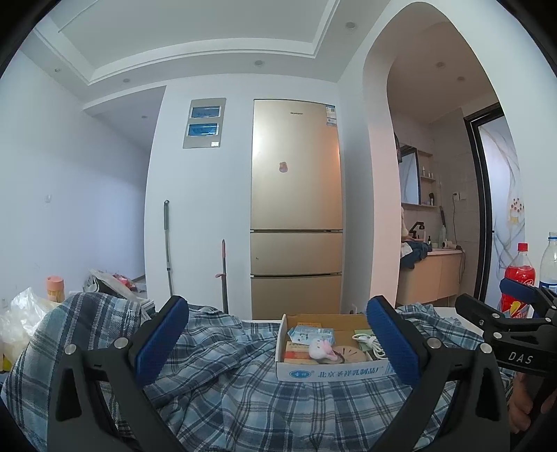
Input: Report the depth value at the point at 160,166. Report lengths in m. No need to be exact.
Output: roughly 1.57 m
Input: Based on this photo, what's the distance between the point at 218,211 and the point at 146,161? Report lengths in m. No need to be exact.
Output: roughly 2.82 m
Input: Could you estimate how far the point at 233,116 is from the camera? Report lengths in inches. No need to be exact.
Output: roughly 64 in
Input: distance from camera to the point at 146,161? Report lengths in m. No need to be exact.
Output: roughly 3.27 m
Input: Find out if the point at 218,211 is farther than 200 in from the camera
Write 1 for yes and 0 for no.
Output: 0
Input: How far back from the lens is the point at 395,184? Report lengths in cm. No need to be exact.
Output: roughly 132 cm
